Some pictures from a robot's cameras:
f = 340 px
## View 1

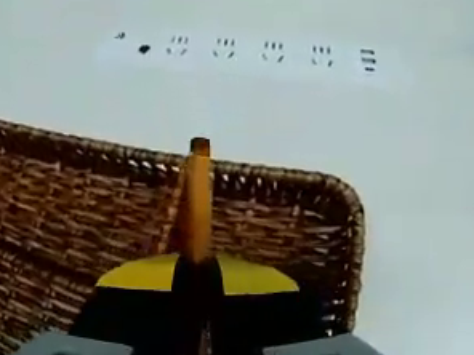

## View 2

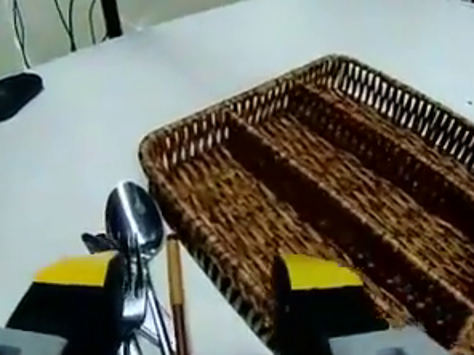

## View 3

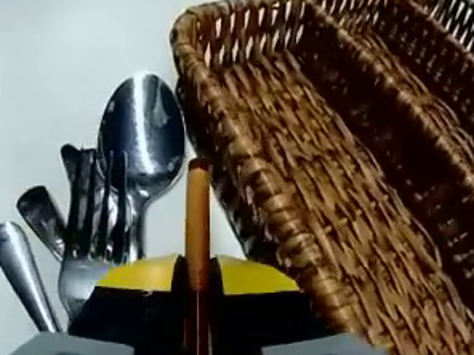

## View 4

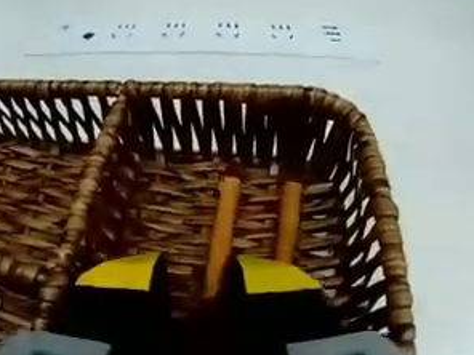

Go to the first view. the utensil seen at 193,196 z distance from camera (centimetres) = 12.0
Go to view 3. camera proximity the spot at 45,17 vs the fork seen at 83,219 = fork seen at 83,219
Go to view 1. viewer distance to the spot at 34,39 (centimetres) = 30.3
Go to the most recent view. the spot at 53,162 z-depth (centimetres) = 16.0
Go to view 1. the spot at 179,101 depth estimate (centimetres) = 26.0
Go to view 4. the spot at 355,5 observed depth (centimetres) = 29.2
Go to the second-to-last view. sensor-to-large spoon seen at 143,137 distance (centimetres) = 15.5
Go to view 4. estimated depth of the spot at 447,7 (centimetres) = 31.2
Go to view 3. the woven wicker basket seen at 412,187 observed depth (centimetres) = 15.7
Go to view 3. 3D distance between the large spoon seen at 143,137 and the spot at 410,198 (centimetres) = 13.7
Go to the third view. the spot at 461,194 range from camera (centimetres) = 12.8
